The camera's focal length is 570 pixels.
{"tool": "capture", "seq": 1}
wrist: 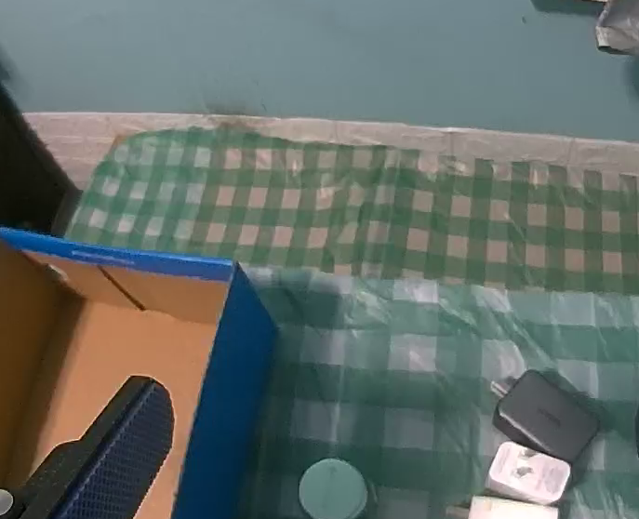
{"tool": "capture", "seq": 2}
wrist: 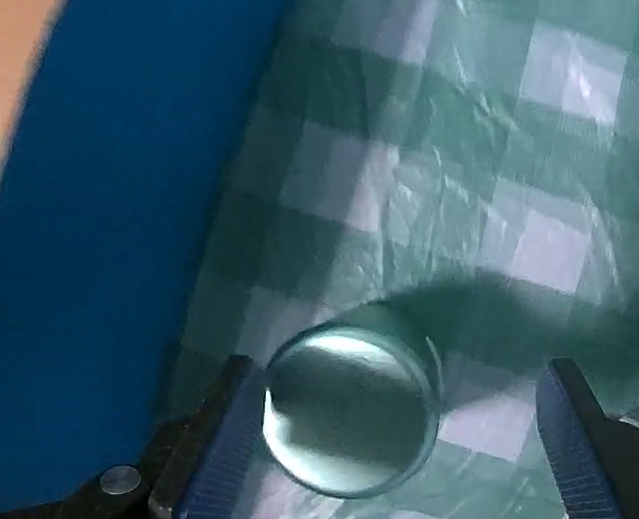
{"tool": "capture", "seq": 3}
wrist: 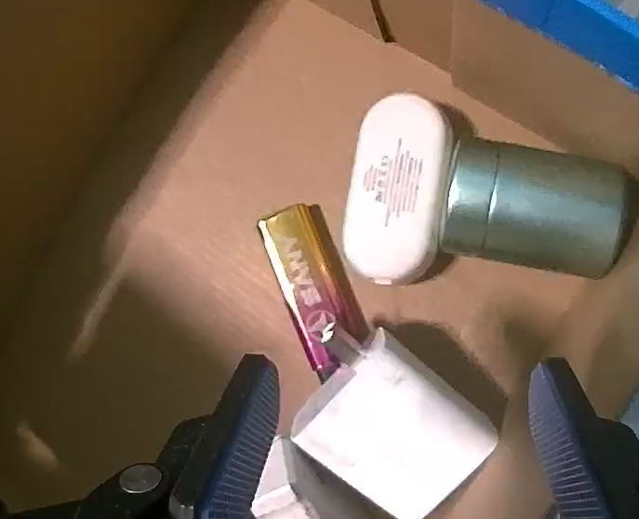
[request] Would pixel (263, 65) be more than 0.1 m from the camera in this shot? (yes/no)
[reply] yes
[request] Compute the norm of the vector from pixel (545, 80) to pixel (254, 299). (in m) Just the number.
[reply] 0.142
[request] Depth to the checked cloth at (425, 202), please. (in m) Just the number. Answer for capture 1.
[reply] 0.847
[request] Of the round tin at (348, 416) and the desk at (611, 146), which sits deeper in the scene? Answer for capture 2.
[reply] desk
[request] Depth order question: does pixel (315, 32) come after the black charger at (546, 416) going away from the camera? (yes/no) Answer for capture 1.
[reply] yes
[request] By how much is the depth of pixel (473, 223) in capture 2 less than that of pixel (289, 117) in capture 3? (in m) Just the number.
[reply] 0.060
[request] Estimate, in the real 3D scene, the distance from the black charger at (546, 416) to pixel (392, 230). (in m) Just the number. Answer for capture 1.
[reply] 0.517
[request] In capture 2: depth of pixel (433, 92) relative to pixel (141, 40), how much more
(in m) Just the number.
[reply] 0.061
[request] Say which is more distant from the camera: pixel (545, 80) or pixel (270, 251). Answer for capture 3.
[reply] pixel (270, 251)
